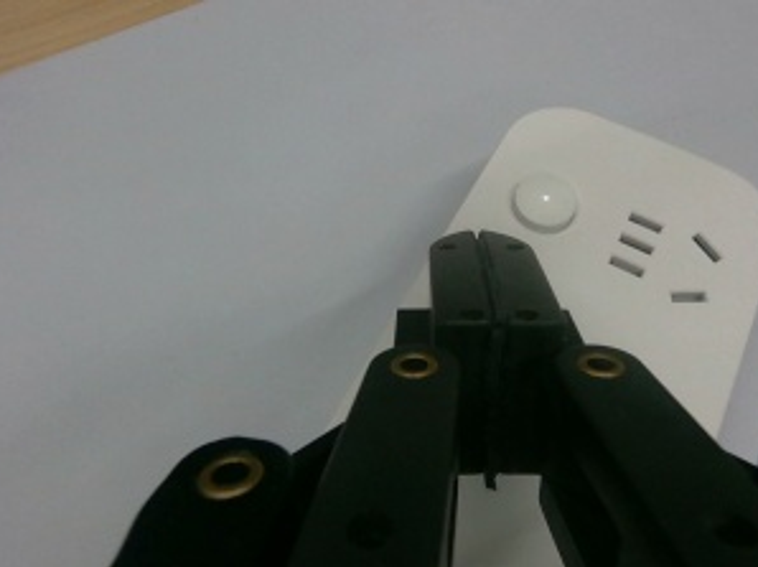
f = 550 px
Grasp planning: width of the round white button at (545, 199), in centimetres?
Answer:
1.4 cm wide.
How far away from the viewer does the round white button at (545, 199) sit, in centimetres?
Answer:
It's 12.7 cm away.
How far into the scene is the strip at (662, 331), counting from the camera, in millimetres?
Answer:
116 mm, roughly.
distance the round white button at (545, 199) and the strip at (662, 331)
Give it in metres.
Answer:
approx 0.039 m
